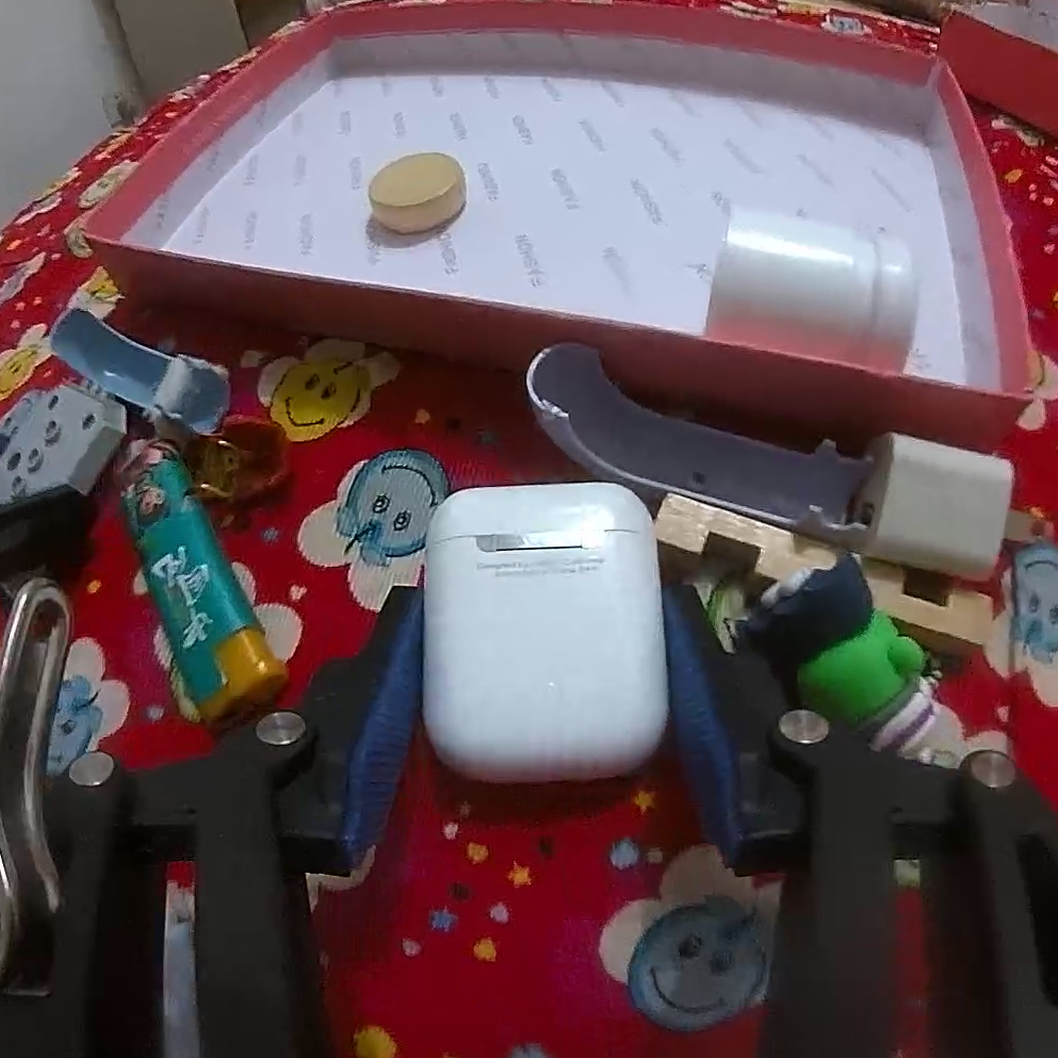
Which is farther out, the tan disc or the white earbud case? the tan disc
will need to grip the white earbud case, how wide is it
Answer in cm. 4.1 cm
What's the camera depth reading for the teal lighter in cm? 12.9 cm
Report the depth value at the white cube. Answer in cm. 11.0 cm
